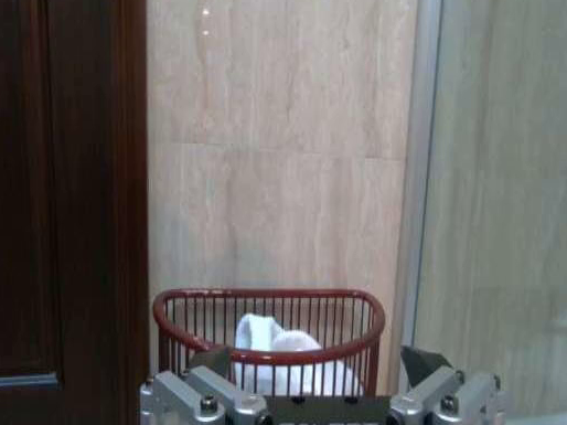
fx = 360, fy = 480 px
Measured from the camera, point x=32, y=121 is 0.683 meters away.
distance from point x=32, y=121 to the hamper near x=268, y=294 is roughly 0.496 meters
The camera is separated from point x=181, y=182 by 0.637 meters.
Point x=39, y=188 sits 0.695 meters from the camera.
